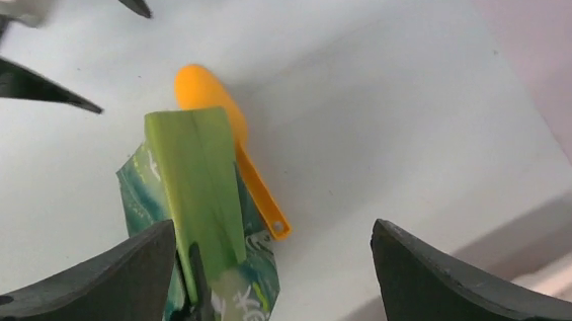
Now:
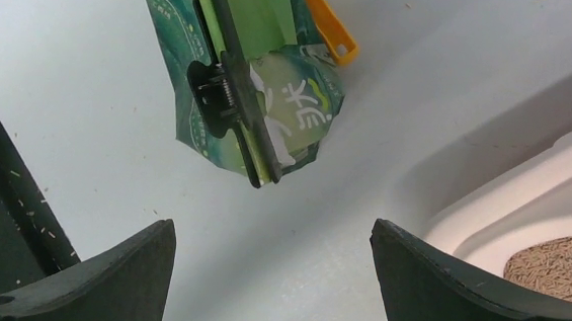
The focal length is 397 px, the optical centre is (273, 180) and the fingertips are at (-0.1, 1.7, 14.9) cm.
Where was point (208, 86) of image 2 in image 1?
out of view
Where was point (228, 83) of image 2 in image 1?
out of view
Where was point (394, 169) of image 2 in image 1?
out of view
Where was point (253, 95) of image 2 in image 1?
[213, 319]
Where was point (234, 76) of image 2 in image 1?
[201, 311]
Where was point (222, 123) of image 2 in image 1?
out of view
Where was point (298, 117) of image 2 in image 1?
out of view
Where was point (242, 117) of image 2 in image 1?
out of view
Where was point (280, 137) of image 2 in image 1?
out of view
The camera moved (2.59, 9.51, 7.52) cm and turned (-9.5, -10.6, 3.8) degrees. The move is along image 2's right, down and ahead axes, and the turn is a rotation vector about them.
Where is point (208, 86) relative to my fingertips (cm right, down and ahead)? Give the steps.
In image 1: out of view, so can't triangulate
Depth ≈ 18.5 cm
Right of the camera = (x - centre x) × depth / focal length = (208 - 273) × 18.5 / 397 = -3.0 cm
Down from the camera = (y - centre y) × depth / focal length = (86 - 180) × 18.5 / 397 = -4.4 cm
From the fingertips = (right, down, depth) - fingertips = (-3.0, -4.4, 18.5) - (-0.1, 1.7, 14.9) = (-2.9, -6.1, 3.6) cm
Between the fingers? no
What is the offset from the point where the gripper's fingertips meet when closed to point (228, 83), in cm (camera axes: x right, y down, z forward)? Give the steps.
In image 1: out of view, so can't triangulate
Depth ≈ 18.8 cm
Right of the camera = (x - centre x) × depth / focal length = (228 - 273) × 18.8 / 397 = -2.1 cm
Down from the camera = (y - centre y) × depth / focal length = (83 - 180) × 18.8 / 397 = -4.6 cm
From the fingertips = (right, down, depth) - fingertips = (-2.1, -4.6, 18.8) - (-0.1, 1.7, 14.9) = (-2.0, -6.3, 3.9) cm
Between the fingers? no
